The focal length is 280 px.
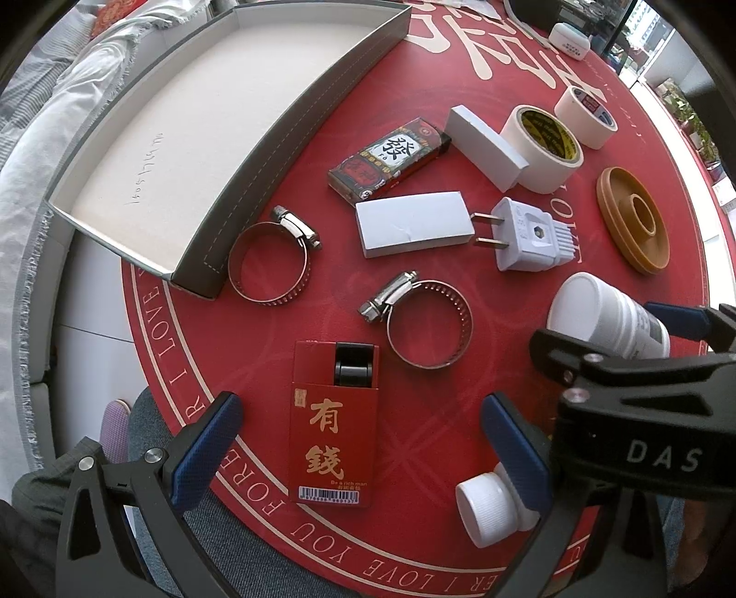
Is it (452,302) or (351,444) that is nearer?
(351,444)

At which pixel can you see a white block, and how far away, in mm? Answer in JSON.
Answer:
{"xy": [414, 223], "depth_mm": 114}

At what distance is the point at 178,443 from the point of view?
0.071m

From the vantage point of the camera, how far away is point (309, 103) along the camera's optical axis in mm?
107

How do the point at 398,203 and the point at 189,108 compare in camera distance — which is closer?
the point at 398,203

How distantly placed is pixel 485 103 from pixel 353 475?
235 mm

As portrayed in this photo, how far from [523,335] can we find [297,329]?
103 mm

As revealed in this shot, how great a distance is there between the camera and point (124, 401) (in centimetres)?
52.2

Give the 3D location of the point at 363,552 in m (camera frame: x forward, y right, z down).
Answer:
(0.098, 0.001, 0.113)

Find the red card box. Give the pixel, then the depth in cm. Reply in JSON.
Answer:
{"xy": [334, 423], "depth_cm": 10.0}

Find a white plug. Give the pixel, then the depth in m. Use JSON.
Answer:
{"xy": [525, 239], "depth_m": 0.105}

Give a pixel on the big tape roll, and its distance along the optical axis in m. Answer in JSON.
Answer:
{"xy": [543, 150], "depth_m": 0.102}

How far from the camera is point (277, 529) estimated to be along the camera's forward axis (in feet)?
0.329

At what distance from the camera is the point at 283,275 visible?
121 millimetres

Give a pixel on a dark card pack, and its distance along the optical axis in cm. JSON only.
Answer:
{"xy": [391, 159], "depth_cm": 12.1}

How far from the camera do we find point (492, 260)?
0.402 feet

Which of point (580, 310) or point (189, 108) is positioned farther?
point (189, 108)

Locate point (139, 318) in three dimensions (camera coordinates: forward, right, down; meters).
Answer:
(0.117, -0.119, 0.002)

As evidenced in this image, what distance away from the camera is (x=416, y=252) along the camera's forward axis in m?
0.123

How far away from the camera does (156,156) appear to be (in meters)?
0.132

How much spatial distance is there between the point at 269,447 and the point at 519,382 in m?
0.115

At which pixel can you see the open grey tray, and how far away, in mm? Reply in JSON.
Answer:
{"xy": [258, 193], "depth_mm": 111}
